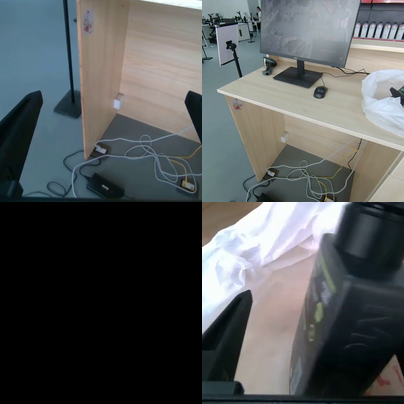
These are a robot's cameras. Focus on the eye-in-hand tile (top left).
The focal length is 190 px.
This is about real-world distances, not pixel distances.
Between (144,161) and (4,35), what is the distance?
2.204 m

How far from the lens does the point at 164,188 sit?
1.046 meters

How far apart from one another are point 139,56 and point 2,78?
1311 mm

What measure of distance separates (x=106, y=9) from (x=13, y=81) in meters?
1.268

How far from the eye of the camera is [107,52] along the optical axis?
0.890 metres

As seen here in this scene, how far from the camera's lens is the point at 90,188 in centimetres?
99.7

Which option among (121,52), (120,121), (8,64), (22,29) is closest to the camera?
(121,52)

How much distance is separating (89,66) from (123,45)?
36.9 centimetres

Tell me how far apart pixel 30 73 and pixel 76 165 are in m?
1.057

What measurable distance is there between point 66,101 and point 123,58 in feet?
1.926

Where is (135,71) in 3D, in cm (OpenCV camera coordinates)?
(20.8, -17.5, 114.5)

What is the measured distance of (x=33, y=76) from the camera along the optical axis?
1758mm

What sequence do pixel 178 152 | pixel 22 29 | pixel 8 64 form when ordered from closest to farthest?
pixel 178 152, pixel 8 64, pixel 22 29

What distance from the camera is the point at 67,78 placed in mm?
1737

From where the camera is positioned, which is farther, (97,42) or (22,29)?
(22,29)

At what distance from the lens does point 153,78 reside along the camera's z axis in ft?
3.673

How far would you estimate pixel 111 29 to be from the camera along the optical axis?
841mm

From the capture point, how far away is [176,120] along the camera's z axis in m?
1.228

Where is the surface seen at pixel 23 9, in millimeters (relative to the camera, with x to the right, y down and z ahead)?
(-1188, -1399, 2906)

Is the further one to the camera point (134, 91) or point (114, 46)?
point (134, 91)

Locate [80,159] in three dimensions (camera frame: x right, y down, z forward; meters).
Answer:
(-0.126, 0.360, 1.159)

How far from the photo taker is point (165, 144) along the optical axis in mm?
1225

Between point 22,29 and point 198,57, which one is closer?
point 198,57
